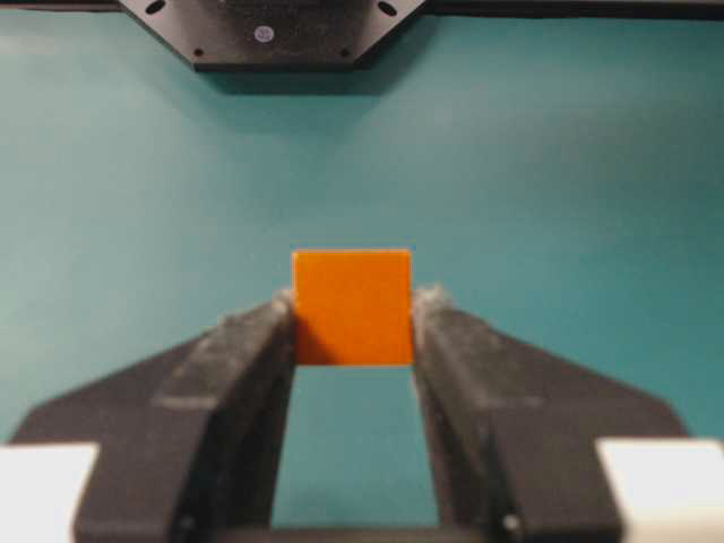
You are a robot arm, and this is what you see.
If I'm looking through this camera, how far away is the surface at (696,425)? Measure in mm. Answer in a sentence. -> The distance from the camera to the surface at (696,425) is 322 millimeters.
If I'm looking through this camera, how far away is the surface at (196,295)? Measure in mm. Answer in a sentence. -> The distance from the camera to the surface at (196,295) is 332 millimeters.
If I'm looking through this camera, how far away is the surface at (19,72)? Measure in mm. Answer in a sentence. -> The distance from the camera to the surface at (19,72) is 376 millimeters.
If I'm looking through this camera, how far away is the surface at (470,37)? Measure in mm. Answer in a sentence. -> The distance from the camera to the surface at (470,37) is 404 millimeters.
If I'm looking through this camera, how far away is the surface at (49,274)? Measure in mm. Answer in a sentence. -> The distance from the camera to the surface at (49,274) is 331 millimeters.
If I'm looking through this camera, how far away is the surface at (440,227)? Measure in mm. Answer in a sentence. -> The distance from the camera to the surface at (440,227) is 355 millimeters.
